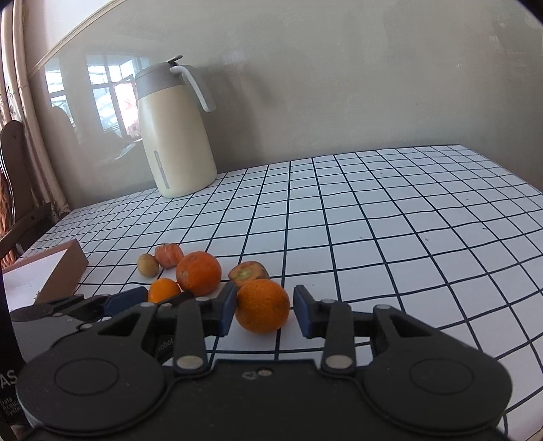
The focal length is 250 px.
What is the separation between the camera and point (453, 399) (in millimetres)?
35

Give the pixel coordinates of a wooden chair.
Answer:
(14, 190)

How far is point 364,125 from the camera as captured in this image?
50.4 centimetres

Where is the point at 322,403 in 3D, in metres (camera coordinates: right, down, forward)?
(0.012, 0.036, 0.044)

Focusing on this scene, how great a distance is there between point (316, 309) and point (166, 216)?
380 mm

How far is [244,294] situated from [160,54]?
2.011ft

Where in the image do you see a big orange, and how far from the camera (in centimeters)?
[263,305], 13.3 centimeters

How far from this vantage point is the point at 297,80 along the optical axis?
47.6 cm

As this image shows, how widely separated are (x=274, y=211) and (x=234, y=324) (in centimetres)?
19.1

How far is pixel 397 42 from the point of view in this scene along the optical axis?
39.0cm

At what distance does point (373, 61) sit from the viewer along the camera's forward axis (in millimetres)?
427

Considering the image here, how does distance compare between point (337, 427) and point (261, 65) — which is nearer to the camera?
point (337, 427)

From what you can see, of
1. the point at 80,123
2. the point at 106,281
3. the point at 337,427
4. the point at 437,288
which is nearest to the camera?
the point at 337,427

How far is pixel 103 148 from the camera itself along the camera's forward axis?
23.56 inches

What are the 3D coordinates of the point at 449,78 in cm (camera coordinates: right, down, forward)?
(43.7, -36.7, 40.2)

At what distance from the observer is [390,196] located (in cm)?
31.7

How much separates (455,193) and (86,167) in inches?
36.24

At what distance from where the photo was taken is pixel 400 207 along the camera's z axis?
0.288 meters
